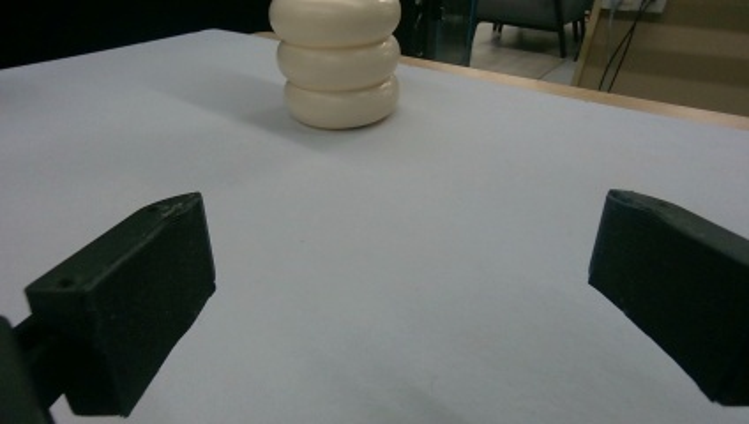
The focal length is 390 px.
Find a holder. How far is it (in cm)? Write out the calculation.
Pixel: (340, 62)
Endpoints: (278, 64), (396, 64)
Size in pixels = 396 - 278 = 118 px
True size ≈ 9.5 cm
Depth = focal length × true size / size in pixels = 390 × 9.5 / 118 = 31.4 cm
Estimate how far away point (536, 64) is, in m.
2.907
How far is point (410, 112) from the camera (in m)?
0.358
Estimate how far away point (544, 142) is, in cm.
30.1
